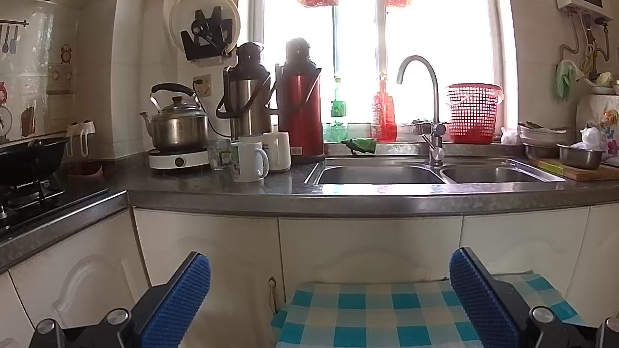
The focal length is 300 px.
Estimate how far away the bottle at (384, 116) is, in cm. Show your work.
Actual span ≈ 28.4 cm
Opposite edges: (384, 72), (384, 142)
Span in pixels = 142 - 72 = 70 px
Distance from the camera = focal length × actual span / span in pixels = 300 × 28.4 / 70 = 121.7 cm
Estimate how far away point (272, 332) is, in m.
0.696
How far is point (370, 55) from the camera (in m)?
1.178
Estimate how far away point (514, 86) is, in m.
1.032
